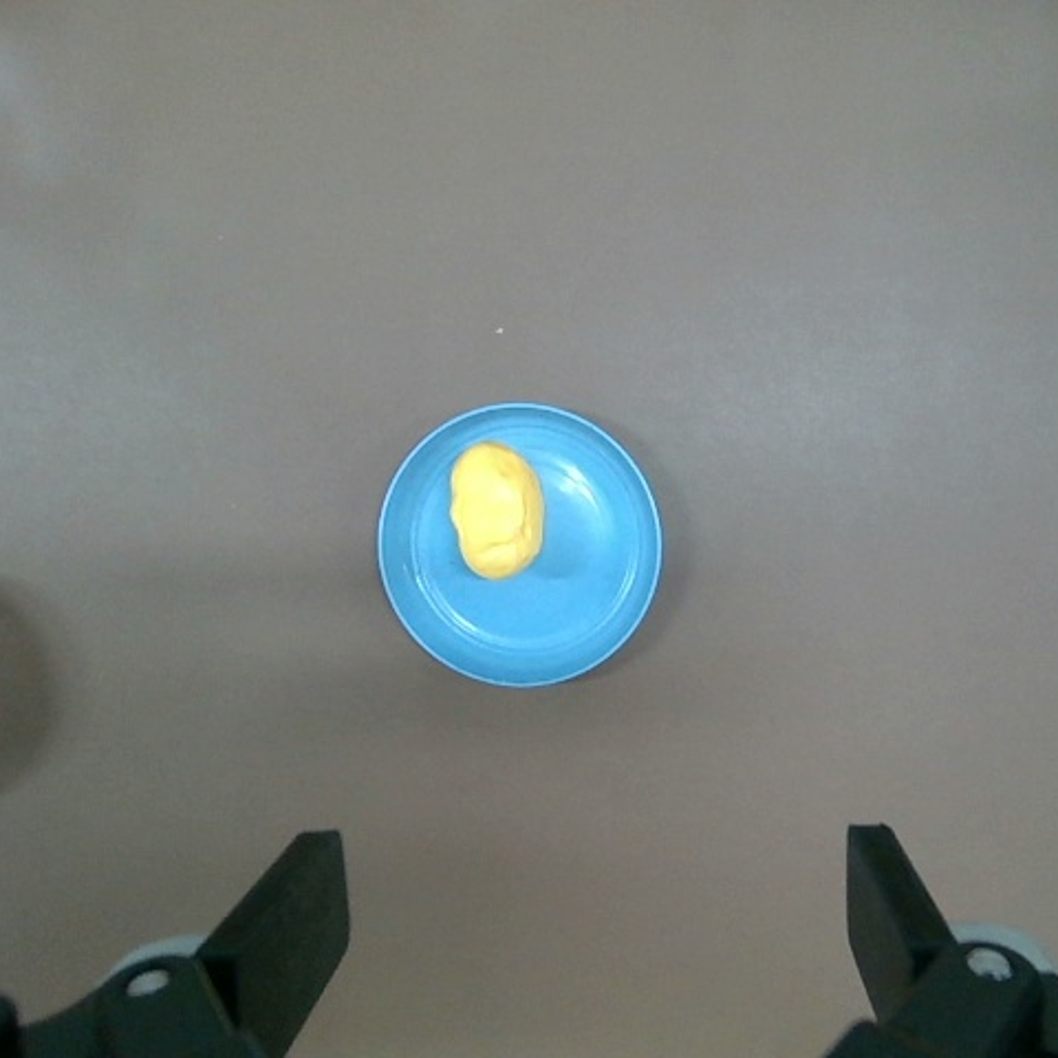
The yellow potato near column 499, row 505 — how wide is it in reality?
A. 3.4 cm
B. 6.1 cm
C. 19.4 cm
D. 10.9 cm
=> B
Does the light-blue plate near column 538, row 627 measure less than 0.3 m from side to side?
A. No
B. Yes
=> B
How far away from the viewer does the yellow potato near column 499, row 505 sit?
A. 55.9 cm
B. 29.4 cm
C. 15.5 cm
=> A
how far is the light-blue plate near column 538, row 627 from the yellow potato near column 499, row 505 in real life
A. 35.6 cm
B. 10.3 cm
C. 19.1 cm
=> B
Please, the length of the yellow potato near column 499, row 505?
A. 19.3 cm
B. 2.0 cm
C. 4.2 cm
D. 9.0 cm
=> D
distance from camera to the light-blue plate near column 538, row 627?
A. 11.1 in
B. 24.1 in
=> B
